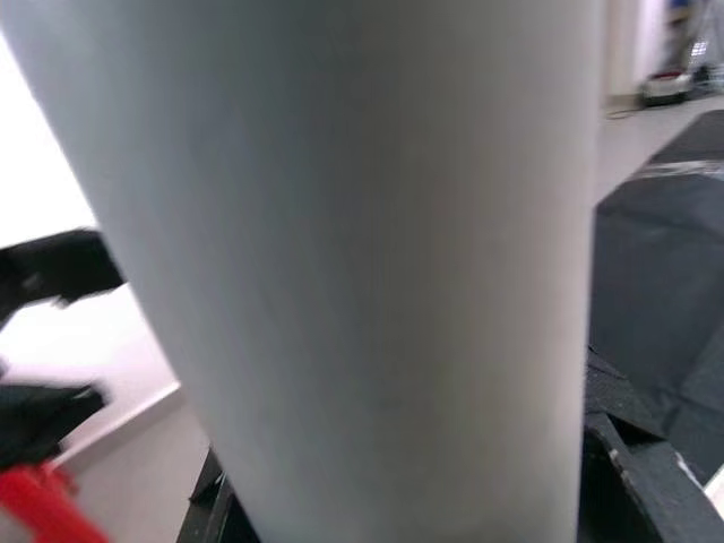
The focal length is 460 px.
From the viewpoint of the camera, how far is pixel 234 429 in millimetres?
57

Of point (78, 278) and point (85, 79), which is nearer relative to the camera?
point (85, 79)

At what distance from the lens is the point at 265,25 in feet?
0.132

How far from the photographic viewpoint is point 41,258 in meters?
0.175

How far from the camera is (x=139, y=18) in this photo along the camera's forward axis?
42mm

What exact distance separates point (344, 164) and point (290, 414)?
2.9 centimetres

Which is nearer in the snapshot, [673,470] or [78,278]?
[673,470]

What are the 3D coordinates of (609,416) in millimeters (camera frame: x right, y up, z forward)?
(35, -21, 66)

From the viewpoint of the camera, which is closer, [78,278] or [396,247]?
[396,247]

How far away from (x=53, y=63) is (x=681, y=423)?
0.996 feet

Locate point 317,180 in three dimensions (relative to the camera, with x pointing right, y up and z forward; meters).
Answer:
(-0.004, 0.008, 0.044)

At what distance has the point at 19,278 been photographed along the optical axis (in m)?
0.180

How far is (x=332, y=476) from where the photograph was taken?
57mm

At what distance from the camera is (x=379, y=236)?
0.046m

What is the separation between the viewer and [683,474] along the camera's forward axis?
2.38 inches

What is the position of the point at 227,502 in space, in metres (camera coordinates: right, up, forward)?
(-0.018, -0.033, 0.065)

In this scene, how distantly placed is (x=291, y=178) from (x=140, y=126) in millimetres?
15

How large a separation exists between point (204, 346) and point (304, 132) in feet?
0.087

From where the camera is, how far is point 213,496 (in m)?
0.068
